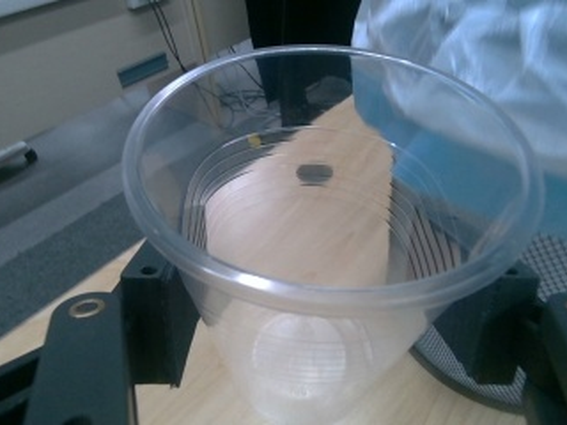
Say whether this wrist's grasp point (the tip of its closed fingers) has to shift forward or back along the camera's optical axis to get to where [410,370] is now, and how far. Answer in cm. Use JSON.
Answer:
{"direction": "forward", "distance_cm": 20.4}

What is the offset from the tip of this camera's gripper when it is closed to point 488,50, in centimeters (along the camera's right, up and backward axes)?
(6.2, 6.0, -1.4)

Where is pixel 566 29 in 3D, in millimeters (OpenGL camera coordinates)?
(83, 54, -116)

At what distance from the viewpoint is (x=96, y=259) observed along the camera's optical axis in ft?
4.08

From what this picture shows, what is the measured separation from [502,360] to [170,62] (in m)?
1.62

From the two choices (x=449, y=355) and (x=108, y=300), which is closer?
(x=108, y=300)

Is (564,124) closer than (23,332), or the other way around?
(564,124)

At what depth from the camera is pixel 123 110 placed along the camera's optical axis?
202.6cm

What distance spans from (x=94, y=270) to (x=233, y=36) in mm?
1109

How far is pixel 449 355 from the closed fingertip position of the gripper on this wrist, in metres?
0.23

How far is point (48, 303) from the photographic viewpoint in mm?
1124

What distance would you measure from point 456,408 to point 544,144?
25.2cm

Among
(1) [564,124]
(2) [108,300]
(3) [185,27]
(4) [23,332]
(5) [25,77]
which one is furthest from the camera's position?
(3) [185,27]

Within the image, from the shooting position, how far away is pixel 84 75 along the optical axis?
128.9 cm

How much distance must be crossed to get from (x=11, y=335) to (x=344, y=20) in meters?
1.28

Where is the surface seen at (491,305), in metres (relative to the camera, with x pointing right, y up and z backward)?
(0.040, -0.018, -0.076)

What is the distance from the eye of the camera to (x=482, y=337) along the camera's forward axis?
3.09 inches

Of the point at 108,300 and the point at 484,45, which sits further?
the point at 484,45

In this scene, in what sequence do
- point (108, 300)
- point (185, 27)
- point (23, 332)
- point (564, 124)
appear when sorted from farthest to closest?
point (185, 27), point (23, 332), point (564, 124), point (108, 300)

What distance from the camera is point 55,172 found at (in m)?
1.63

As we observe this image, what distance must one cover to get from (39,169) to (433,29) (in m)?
1.90

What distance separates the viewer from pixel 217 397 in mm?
312

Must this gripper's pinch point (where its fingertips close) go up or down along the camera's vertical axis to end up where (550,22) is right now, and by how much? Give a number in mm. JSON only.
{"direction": "up", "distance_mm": 65}

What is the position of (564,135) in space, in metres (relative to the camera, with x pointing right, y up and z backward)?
(0.081, 0.022, -0.114)

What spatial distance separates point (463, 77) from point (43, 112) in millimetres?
1446

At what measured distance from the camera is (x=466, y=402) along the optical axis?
11.73 inches

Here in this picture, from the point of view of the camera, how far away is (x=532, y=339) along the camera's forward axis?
7.3cm
